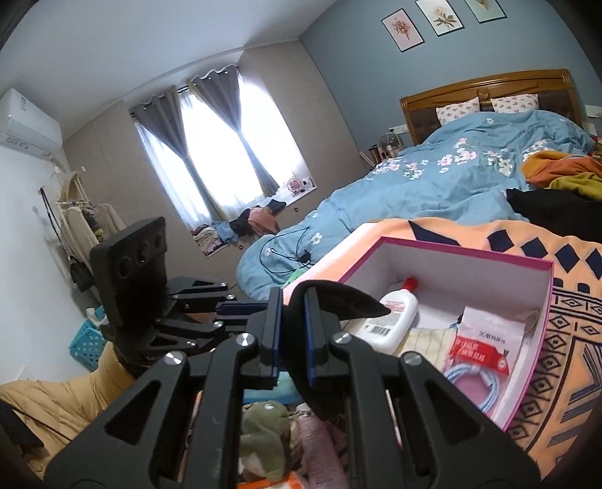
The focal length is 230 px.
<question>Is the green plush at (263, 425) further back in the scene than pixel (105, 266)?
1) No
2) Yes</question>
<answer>2</answer>
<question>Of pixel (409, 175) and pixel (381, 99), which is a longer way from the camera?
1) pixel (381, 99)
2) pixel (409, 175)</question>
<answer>1</answer>
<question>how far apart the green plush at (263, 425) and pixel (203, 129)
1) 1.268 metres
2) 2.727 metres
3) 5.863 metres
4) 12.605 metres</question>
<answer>2</answer>
